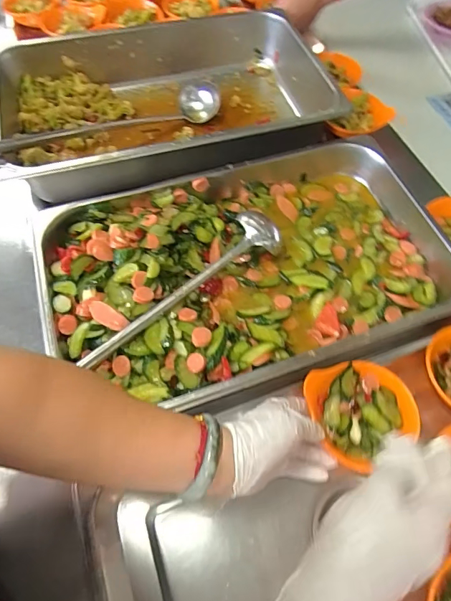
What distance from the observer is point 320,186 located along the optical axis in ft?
2.17

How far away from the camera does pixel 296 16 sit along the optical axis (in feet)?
2.76

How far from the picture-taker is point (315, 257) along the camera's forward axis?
1.970ft

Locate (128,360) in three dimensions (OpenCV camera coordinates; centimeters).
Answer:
(-10.8, 6.6, 48.8)

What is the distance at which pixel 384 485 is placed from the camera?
0.965 ft

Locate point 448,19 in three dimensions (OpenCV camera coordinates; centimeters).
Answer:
(46.4, -58.4, 81.6)

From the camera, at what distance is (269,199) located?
64.5 centimetres

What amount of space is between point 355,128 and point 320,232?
0.702 ft

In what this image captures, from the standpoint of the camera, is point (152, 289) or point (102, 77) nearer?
point (152, 289)

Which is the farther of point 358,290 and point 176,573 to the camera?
point 358,290

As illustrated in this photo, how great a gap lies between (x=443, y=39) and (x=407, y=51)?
0.07 m

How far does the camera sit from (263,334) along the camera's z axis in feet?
1.69

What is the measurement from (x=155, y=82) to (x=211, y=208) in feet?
1.12

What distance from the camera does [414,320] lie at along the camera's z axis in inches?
19.32

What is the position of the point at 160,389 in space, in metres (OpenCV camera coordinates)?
(-0.069, 0.095, 0.466)

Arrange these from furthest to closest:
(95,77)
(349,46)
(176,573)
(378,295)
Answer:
(349,46) > (95,77) > (378,295) > (176,573)

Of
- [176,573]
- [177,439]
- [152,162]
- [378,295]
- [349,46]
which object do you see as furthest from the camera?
[349,46]

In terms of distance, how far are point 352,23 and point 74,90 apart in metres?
0.57

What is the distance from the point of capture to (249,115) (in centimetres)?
76.9

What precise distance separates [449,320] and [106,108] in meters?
0.66

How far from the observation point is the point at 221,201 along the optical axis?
653 millimetres

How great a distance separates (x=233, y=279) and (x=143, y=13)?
66.7 cm

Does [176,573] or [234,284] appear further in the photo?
[234,284]
